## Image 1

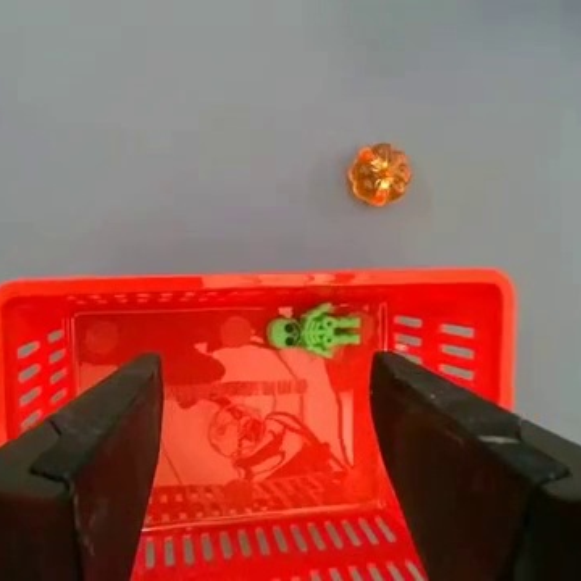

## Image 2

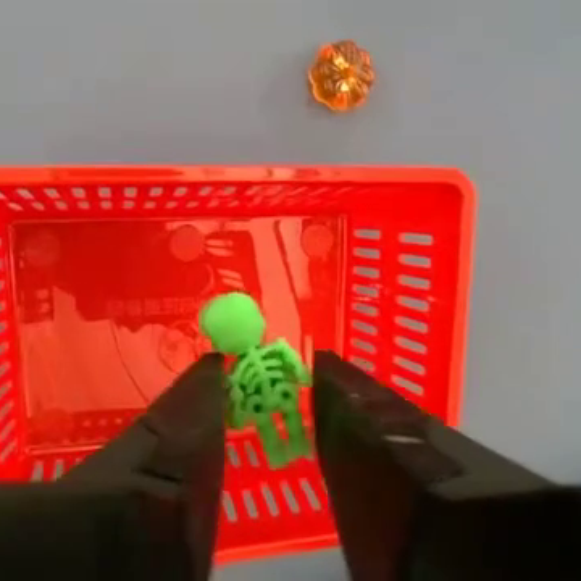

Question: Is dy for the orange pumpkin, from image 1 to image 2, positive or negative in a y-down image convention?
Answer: negative

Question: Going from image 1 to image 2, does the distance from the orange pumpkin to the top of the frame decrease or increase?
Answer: decrease

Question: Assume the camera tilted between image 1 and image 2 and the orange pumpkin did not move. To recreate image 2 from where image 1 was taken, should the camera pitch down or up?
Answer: down

